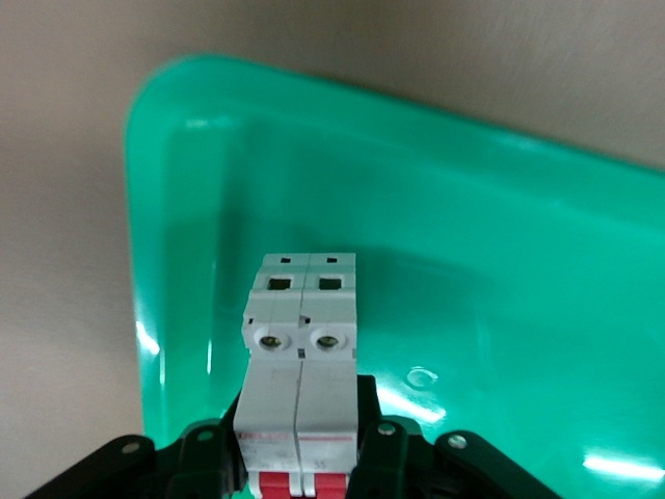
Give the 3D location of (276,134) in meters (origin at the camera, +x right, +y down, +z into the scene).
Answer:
(-0.023, -0.045, 0.156)

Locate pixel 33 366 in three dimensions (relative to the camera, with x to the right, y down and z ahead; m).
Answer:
(-0.200, 0.077, 0.265)

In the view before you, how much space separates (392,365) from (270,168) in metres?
0.117

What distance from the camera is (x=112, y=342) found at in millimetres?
239

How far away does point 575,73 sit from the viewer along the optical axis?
0.130 m

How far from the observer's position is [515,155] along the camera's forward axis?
4.95 inches

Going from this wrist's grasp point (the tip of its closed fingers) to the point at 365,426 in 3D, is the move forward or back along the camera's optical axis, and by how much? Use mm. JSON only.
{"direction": "back", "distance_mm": 41}

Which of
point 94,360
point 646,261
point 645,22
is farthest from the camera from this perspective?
point 94,360

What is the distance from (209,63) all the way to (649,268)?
0.591 feet

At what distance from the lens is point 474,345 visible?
194mm

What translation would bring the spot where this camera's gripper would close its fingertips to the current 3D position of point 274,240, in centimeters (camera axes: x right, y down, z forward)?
(-1.6, -6.4, 1.8)

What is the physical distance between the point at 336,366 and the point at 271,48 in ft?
0.370

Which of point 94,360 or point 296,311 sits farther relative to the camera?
point 94,360

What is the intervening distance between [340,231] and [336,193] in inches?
0.68

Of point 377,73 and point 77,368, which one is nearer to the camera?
point 377,73

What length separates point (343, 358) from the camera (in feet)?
0.443

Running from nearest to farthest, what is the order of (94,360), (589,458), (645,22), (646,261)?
(645,22)
(646,261)
(589,458)
(94,360)

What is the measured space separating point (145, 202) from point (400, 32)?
10.8cm

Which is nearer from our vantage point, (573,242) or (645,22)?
(645,22)

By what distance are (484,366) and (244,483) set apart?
12.7 centimetres

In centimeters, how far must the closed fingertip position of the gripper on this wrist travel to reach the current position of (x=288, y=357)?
3.9

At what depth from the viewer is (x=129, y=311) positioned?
0.731ft

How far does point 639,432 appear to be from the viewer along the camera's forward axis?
0.204 meters

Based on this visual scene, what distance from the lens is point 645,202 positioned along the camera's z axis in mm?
127

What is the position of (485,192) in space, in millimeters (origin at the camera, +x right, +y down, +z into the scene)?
(58, -23, 155)

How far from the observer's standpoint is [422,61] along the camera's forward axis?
0.136 metres

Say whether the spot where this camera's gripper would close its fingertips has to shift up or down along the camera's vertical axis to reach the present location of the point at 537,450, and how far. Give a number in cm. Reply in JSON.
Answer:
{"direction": "down", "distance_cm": 5.2}
